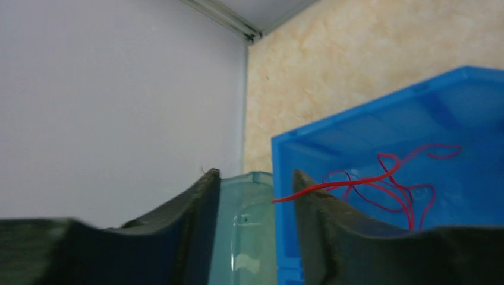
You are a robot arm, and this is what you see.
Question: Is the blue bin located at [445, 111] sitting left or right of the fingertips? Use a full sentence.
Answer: From the hand's current position, the blue bin located at [445, 111] is to the right.

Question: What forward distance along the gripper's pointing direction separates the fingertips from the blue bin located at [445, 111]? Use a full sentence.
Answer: The forward distance from the fingertips along the gripper's pointing direction to the blue bin located at [445, 111] is 4 inches.

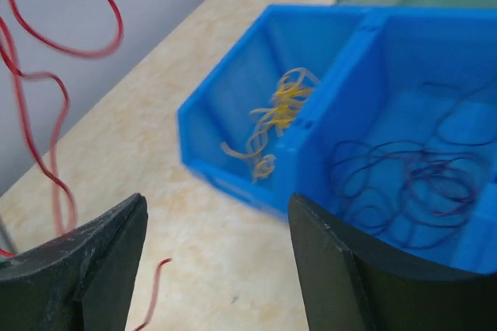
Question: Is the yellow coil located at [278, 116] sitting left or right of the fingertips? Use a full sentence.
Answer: From the hand's current position, the yellow coil located at [278, 116] is to the right.

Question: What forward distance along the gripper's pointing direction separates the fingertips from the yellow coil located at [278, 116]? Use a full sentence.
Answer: The forward distance from the fingertips along the gripper's pointing direction to the yellow coil located at [278, 116] is 10 inches.

